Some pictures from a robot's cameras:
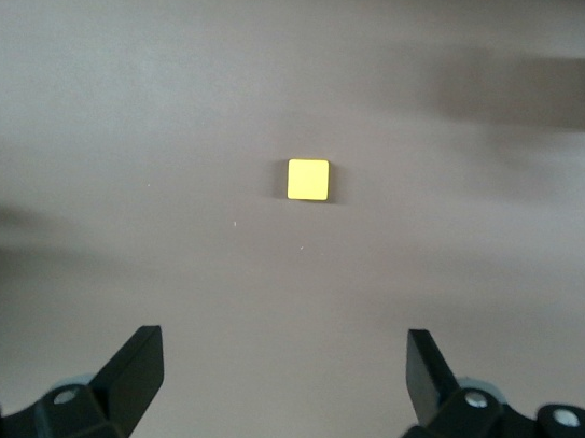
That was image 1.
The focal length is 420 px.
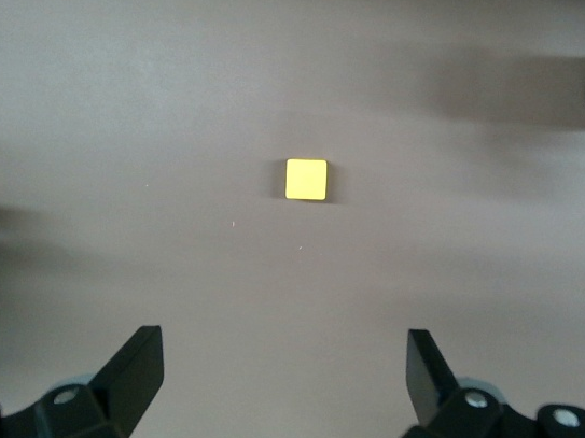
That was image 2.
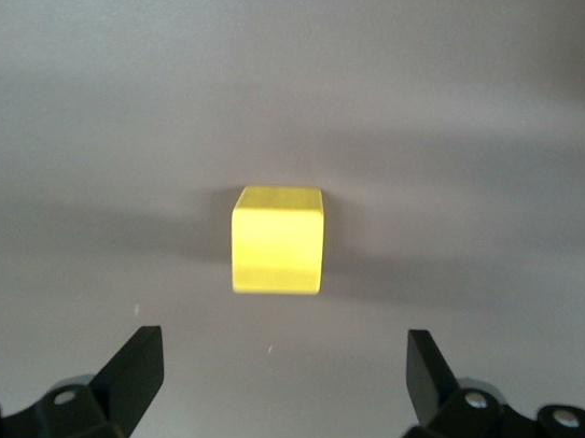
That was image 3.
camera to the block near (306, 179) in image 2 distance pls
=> 52.3 cm
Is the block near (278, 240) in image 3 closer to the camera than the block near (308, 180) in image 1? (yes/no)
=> yes
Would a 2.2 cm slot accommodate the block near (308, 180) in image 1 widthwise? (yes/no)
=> no
